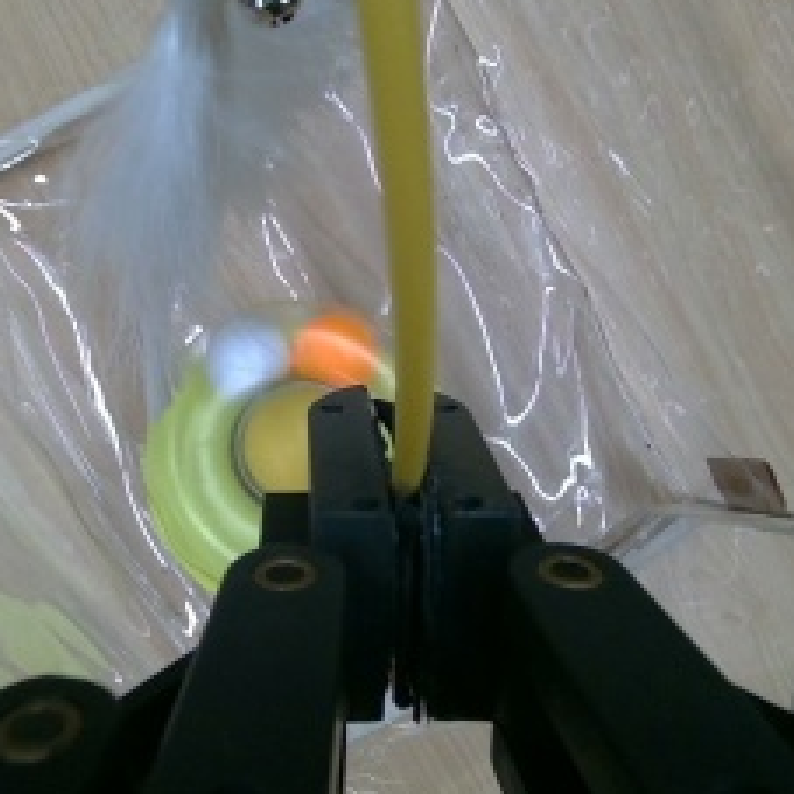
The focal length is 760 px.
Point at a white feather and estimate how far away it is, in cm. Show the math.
Position in the image: (180, 148)
Edge pixels: (101, 116), (258, 201)
Size in the image = sqrt((258 - 101)^2 + (201 - 116)^2) = 179 px
Real size ≈ 6.4 cm
Distance = focal length * real size / size in the image = 760 * 6.4 / 179 = 27.2 cm
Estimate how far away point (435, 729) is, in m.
0.276
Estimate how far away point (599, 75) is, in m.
0.297
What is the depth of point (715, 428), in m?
0.299
